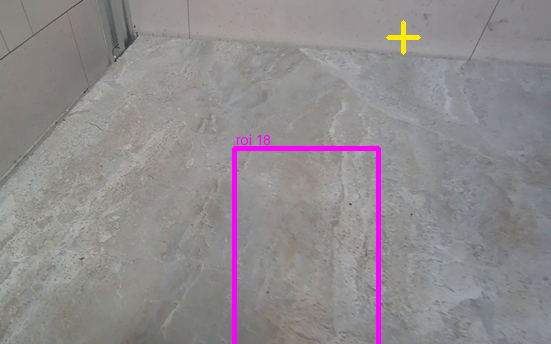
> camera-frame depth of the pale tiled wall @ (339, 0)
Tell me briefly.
Maybe 415mm.
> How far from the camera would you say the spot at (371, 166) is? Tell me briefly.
Around 284mm.
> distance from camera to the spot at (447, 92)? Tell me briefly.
Roughly 359mm.
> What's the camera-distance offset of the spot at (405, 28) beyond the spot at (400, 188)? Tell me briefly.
Looks like 157mm.
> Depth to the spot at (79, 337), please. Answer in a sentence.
It's roughly 162mm from the lens.
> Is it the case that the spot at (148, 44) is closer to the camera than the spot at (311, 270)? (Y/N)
N.
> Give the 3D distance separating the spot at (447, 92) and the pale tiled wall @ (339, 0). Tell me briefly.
144mm
